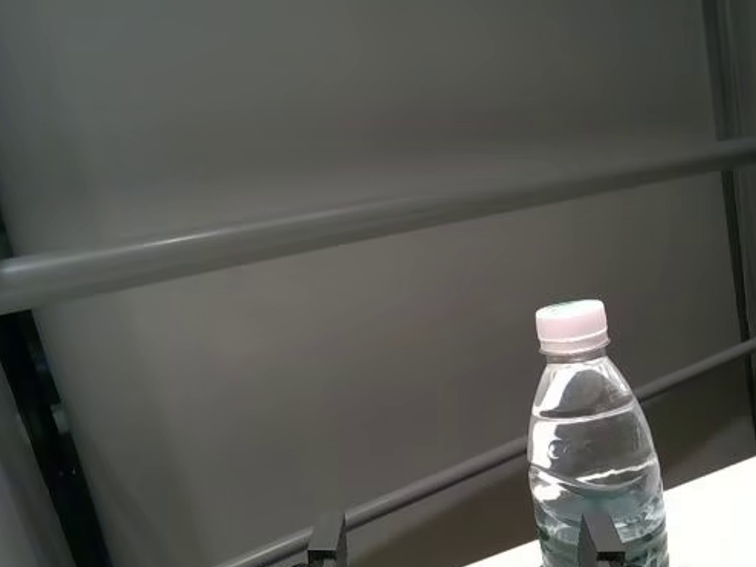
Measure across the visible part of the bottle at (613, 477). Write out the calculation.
Real span ≈ 5.9 cm
Opposite edges: (532, 489), (659, 471)
Apparent span = √((659 − 532)² + (489 − 471)²) = 128 px
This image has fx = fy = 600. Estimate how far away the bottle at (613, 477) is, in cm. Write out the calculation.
Depth = focal length × real span / apparent span = 600 × 5.9 / 128 = 27.7 cm
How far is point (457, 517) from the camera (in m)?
1.026
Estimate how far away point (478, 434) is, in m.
1.024
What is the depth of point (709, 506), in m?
0.514
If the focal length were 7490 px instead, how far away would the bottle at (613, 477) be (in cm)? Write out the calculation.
Depth = focal length × real span / apparent span = 7490 × 5.9 / 128 = 345.2 cm
